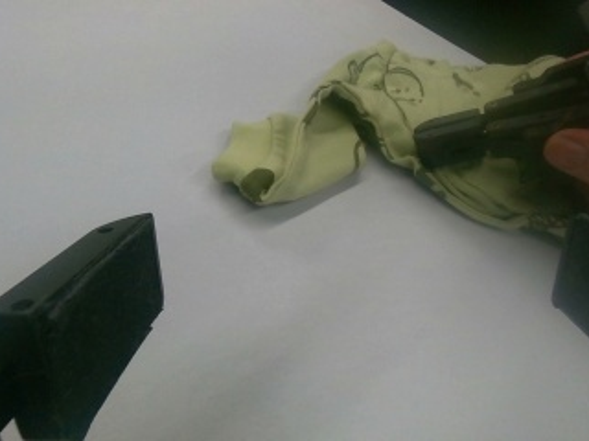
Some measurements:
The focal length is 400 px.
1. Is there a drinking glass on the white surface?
No, there is no drinking glass on it.
2. Camera-to-garment at (367, 101) range, in inches?
9.7 inches
3. Figure out whether the point at (311, 65) or the point at (162, 144) is nearer the camera.
the point at (162, 144)
4. distance camera the point at (190, 248)
(in inches)
7.3 inches
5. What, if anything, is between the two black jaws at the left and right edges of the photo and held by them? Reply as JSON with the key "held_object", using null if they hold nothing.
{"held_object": null}
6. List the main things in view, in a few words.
Green patterned garment, white surface, black gripper jaws, another dark gripper-like tool, part of a finger
